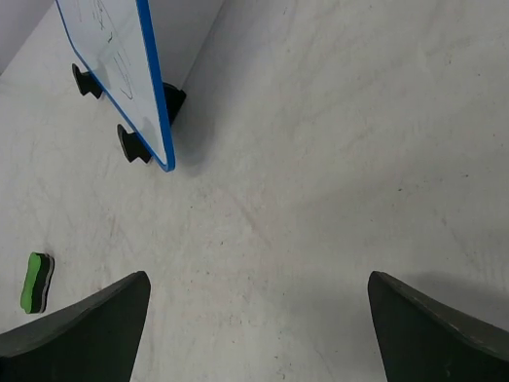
I'd like the real length of the green eraser at pixel (33, 299), please. In centimeters, please.
Approx. 7.2 centimeters
How far away does the green eraser at pixel (33, 299) sit from the point where this was shot (centimeters)?
Approx. 45.2 centimeters
